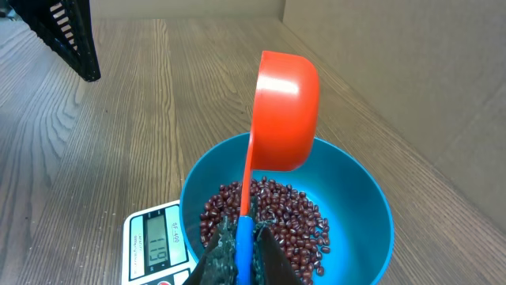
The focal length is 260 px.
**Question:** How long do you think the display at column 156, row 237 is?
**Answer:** About 4.8 cm.

